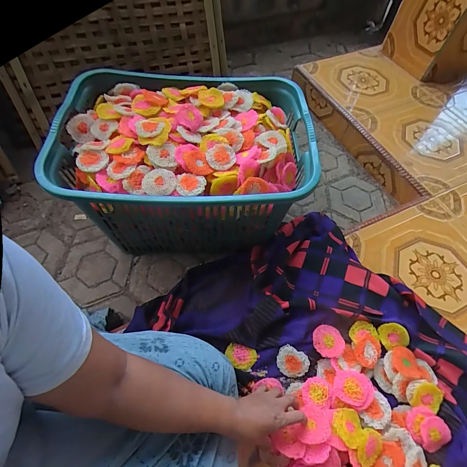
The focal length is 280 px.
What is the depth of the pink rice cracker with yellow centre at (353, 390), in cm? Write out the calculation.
Edge pixels: (354, 370), (354, 409)
Real size ≈ 8.0 cm
Size in pixels = 409 − 370 = 39 px
Depth = focal length × real size / size in pixels = 280 × 8.0 / 39 = 57.4 cm
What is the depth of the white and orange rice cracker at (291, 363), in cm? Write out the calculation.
Edge pixels: (289, 344), (289, 377)
Real size ≈ 7.2 cm
Size in pixels = 377 − 344 = 33 px
Depth = focal length × real size / size in pixels = 280 × 7.2 / 33 = 61.1 cm
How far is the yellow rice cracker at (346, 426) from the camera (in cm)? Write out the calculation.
Edge pixels: (347, 407), (347, 448)
Real size ≈ 7.7 cm
Size in pixels = 448 − 407 = 41 px
Depth = focal length × real size / size in pixels = 280 × 7.7 / 41 = 52.6 cm
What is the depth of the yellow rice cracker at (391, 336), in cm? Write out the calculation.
Edge pixels: (378, 336), (409, 336)
Real size ≈ 7.0 cm
Size in pixels = 409 − 378 = 31 px
Depth = focal length × real size / size in pixels = 280 × 7.0 / 31 = 63.2 cm
